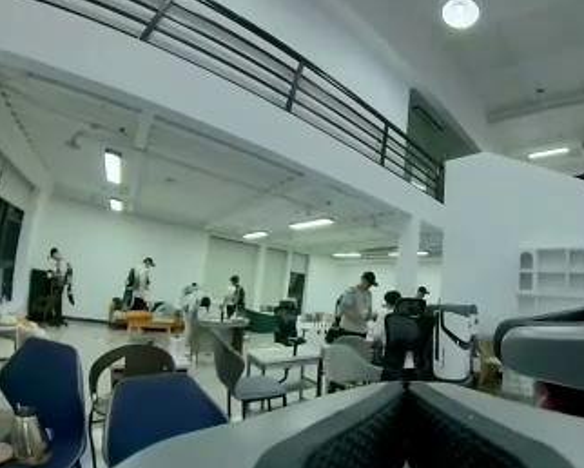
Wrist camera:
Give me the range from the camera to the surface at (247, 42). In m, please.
2.969 meters

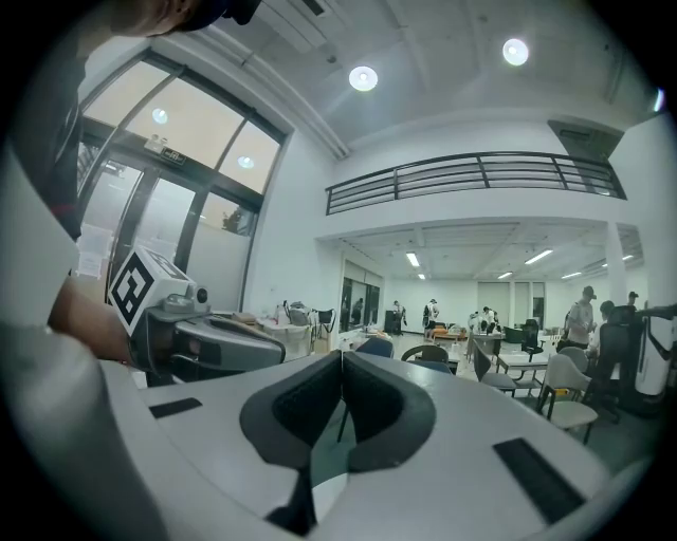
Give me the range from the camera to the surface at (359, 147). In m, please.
3.808 meters

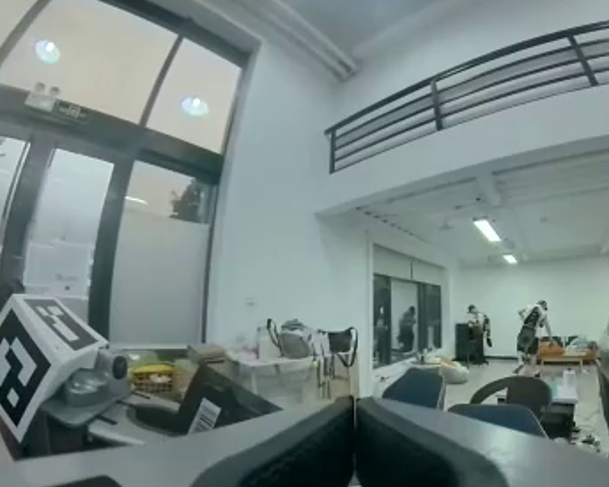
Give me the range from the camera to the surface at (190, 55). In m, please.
3.252 meters

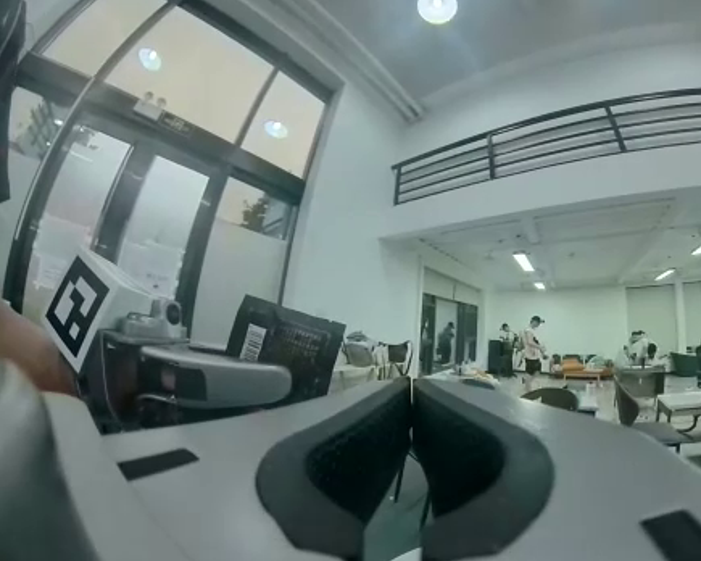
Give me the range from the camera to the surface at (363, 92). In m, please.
3.652 meters

